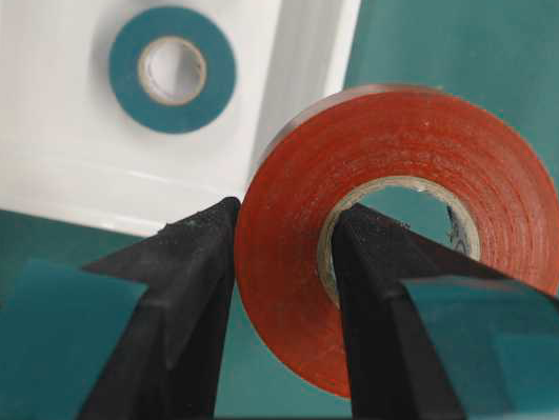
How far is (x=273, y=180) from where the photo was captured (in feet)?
0.472

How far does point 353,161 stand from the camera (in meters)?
0.142

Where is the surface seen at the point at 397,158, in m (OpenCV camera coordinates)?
(0.025, -0.011, 0.141)

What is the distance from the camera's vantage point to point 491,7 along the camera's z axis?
38.1 centimetres

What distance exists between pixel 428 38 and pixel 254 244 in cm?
27.6

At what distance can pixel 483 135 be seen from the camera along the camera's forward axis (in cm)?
13.8

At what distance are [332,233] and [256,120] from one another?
25.5cm

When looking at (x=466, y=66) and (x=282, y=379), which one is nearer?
(x=466, y=66)

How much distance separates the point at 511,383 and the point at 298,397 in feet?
1.243

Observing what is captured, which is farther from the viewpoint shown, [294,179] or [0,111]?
[0,111]

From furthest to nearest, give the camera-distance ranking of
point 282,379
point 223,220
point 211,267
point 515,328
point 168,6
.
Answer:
point 282,379
point 168,6
point 223,220
point 211,267
point 515,328

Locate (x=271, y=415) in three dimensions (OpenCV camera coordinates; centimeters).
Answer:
(-0.6, 13.4, 44.3)

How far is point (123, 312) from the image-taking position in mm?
85

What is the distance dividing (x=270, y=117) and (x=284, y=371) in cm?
16.3

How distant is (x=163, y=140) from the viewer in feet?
1.302

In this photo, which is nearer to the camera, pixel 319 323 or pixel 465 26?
pixel 319 323

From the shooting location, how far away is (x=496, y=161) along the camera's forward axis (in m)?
0.139

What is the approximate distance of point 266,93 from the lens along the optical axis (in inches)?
15.39

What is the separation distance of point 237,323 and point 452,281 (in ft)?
1.103

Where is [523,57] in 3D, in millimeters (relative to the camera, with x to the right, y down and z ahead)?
(142, -89, 388)

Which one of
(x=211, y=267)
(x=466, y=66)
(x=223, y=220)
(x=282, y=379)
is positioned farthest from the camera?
(x=282, y=379)

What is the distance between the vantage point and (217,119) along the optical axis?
1.293 feet

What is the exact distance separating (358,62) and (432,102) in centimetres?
26.1
